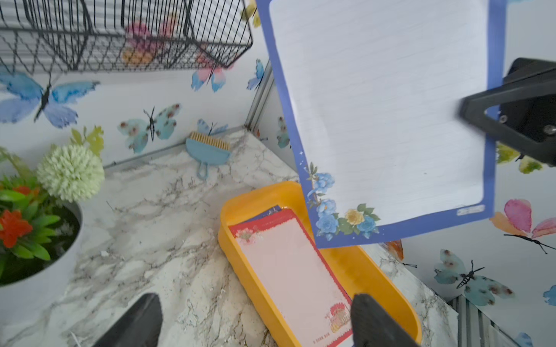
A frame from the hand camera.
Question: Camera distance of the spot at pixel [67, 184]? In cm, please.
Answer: 25.7 cm

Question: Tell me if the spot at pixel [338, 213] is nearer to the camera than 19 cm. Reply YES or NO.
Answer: NO

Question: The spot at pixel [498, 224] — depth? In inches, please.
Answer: 24.2 in

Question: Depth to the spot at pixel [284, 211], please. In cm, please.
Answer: 59.9 cm

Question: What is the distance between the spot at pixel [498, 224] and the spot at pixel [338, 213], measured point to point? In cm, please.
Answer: 55.4 cm

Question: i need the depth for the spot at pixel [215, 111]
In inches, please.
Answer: 26.9 in

